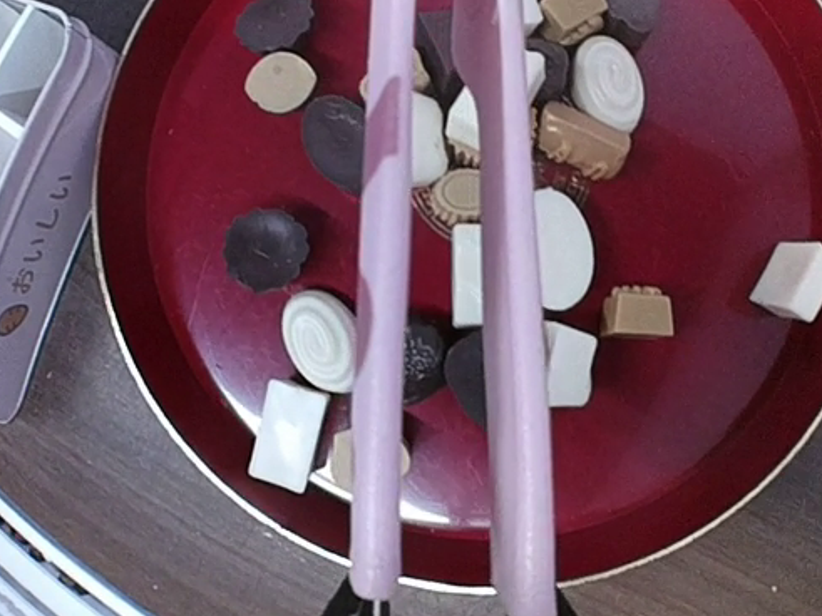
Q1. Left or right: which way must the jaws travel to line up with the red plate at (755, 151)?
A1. Right.

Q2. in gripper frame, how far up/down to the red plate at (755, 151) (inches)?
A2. 2.1 in up.

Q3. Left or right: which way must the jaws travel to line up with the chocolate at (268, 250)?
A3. Left.

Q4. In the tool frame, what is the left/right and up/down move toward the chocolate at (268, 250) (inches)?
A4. 2.3 in left; 0.9 in up.

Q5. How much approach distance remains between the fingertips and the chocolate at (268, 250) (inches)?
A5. 4.4 in.

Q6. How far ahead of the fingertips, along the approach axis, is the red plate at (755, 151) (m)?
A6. 0.140 m.

